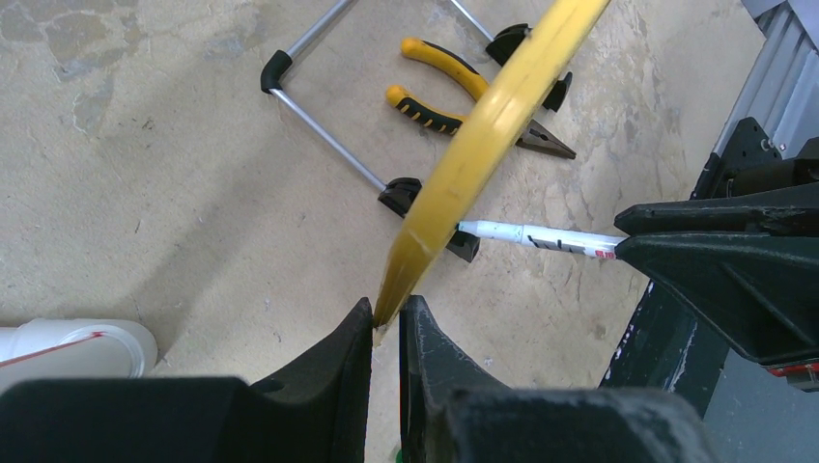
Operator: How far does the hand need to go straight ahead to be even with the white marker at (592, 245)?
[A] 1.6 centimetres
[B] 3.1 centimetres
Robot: B
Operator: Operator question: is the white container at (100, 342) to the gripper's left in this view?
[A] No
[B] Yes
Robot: B
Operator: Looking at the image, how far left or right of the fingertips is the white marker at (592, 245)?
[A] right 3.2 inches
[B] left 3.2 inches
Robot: A
